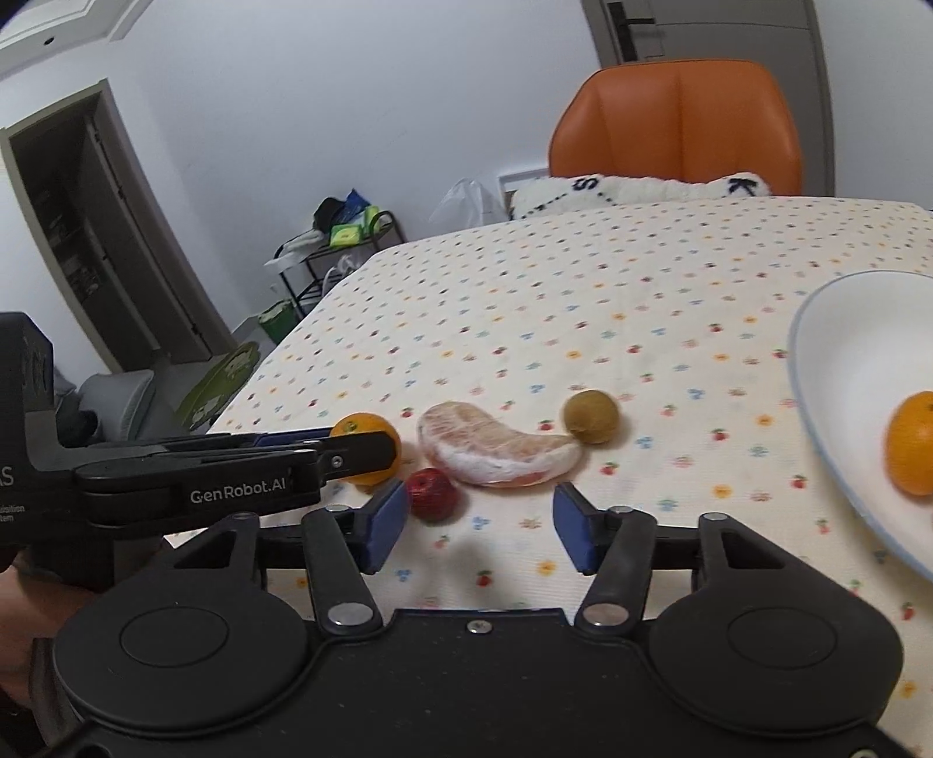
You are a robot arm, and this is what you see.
- For grasp planning: is the width of the small brown-green fruit at <590, 416> less than 0.039 m? True or false?
- True.
- Moving the small brown-green fruit at <590, 416> toward the small red fruit at <433, 494>: is that a move to the left or to the right in this view?
- Left.
- Please state how far the small red fruit at <433, 494> has to travel left/right, up/down and forward/back, in directions relative to the camera, to get to the pomelo segment at <496, 446>. (Unit: m)
- Right by 0.028 m, then up by 0.020 m, then forward by 0.008 m.
